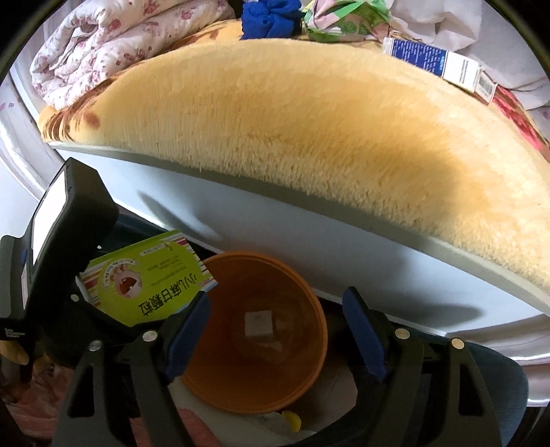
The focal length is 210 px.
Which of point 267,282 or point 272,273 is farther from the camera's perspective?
point 267,282

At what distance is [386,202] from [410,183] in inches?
0.61

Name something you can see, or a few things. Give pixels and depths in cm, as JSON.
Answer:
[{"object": "tan plush blanket", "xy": [291, 137], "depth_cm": 9.3}, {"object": "white bed frame panel", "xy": [310, 241], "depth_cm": 22.4}, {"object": "orange bowl", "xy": [254, 330], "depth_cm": 40.5}]

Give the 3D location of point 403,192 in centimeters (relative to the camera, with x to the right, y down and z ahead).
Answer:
(5.8, -2.1, 8.2)

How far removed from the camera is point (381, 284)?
245mm

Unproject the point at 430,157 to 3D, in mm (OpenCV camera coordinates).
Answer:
(67, -35, 69)

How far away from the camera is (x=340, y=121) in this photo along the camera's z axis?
0.263 feet

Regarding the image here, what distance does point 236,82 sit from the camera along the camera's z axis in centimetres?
9.5

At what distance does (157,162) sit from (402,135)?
18.5 cm

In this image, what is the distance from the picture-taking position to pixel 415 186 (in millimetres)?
78

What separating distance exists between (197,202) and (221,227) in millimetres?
60

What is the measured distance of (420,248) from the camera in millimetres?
116

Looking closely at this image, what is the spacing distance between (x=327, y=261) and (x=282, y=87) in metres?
0.208

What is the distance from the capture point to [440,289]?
0.593 feet

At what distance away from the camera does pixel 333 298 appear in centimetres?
39.9

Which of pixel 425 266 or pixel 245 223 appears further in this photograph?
pixel 245 223

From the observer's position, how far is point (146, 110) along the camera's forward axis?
4.65 inches

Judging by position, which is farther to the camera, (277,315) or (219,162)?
(277,315)
